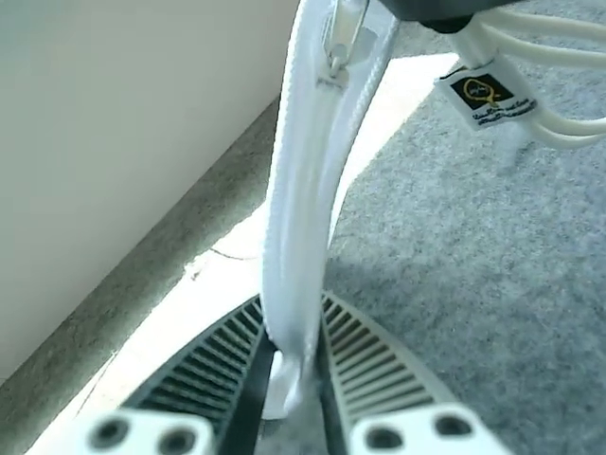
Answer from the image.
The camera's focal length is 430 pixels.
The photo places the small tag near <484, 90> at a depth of 0.15 m.
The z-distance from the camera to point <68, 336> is 0.42 m.
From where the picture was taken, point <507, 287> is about 0.23 m away.
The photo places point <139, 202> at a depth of 0.48 m.
